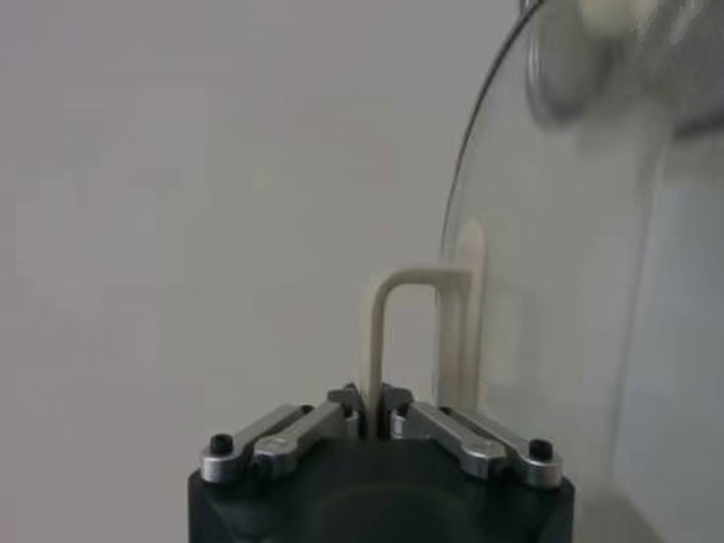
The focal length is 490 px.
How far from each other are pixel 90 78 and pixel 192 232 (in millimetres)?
240

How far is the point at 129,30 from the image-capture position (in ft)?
1.999

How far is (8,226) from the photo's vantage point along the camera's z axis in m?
0.656

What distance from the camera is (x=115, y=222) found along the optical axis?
2.113 ft

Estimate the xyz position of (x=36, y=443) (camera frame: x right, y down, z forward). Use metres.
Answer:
(-0.483, 0.254, 0.697)

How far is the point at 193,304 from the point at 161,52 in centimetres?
32.7

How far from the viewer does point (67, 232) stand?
2.134 ft

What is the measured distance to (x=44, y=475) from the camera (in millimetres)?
702

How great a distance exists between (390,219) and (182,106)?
0.998 feet

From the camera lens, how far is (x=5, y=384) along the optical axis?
2.257 ft

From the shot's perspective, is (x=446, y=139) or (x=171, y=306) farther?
(x=171, y=306)

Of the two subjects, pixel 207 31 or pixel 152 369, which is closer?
pixel 207 31

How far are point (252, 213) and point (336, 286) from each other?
0.473ft

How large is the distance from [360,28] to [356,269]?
0.961 ft

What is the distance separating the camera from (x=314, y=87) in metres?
0.600

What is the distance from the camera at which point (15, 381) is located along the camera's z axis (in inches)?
26.99

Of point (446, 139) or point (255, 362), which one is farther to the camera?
point (255, 362)

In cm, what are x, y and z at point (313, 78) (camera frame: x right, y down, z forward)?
(-6.1, -23.8, 59.9)

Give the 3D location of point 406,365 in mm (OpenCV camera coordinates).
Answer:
(58, 123, 639)

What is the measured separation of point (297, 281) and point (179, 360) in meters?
0.201

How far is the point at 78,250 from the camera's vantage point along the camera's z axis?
65.2 centimetres
